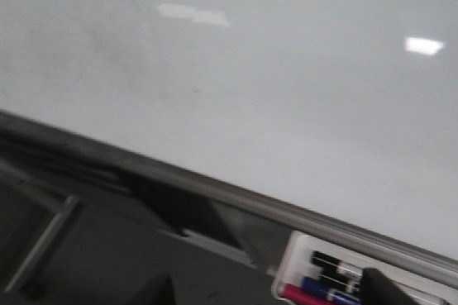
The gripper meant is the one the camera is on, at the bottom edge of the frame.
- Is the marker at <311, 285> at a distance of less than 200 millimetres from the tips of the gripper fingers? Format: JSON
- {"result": false}
